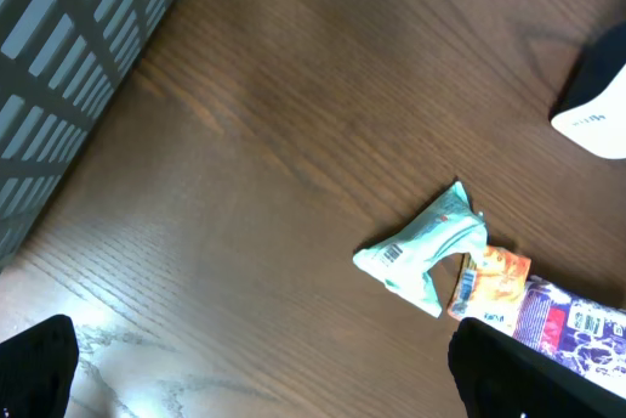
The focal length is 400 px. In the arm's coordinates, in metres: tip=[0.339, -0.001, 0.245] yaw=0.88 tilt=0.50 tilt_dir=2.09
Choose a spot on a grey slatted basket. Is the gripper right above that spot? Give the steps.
Grey slatted basket: pixel (73, 47)
Spot straight below the gripper: (204, 240)
Offset right in the image ≈ -0.068 m
Offset up in the image ≈ 0.103 m
Image right, in the arm's axes = (cos(yaw), sin(yaw)) = (cos(0.88), sin(0.88)) = (0.637, 0.771)
Image up, in the arm's axes = (-sin(yaw), cos(yaw)) = (-0.771, 0.637)
Move = offset right * image right + offset up * image up = -0.068 * (0.637, 0.771) + 0.103 * (-0.771, 0.637) = (-0.123, 0.013) m
Goal = tip + move = (0.339, -0.001) + (-0.123, 0.013) = (0.216, 0.012) m
Length of the move = sqrt((-0.123)^2 + 0.013^2) = 0.124 m
Lined up (within 0.02 m)? 0.124 >= 0.02, so no
